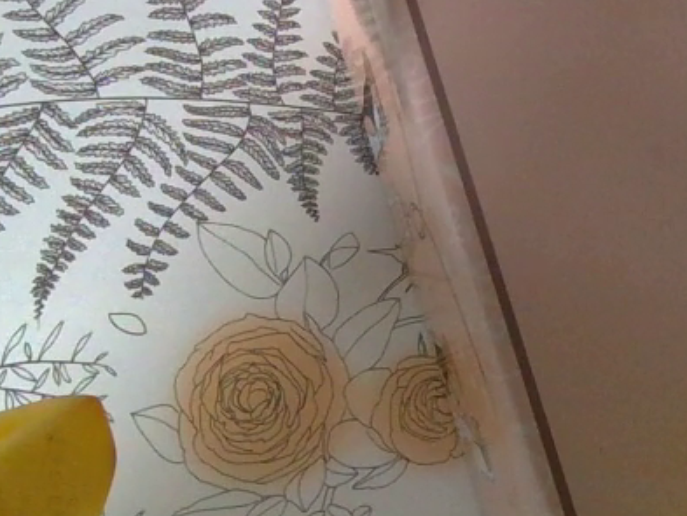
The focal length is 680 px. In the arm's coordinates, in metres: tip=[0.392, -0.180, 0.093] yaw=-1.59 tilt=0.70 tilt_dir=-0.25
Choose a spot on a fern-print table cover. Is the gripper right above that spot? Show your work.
Fern-print table cover: at (130, 200)
Spot straight below the gripper: (390, 384)
Offset right in the picture ≈ -0.064 m
Offset up in the picture ≈ 0.045 m
Picture right, in the arm's axes = (cos(yaw), sin(yaw)) = (cos(-1.59), sin(-1.59)) = (-0.019, -1.000)
Picture up, in the arm's axes = (-sin(yaw), cos(yaw)) = (1.000, -0.019)
Move = offset right · picture right + offset up · picture up = -0.064 · (-0.019, -1.000) + 0.045 · (1.000, -0.019) = (0.046, 0.063) m
New position = tip + move = (0.392, -0.180) + (0.046, 0.063) = (0.438, -0.117) m
Length of the move = √(0.046² + 0.063²) = 0.078 m
Lined up (within 0.02 m)? 0.078 ≥ 0.02, so no
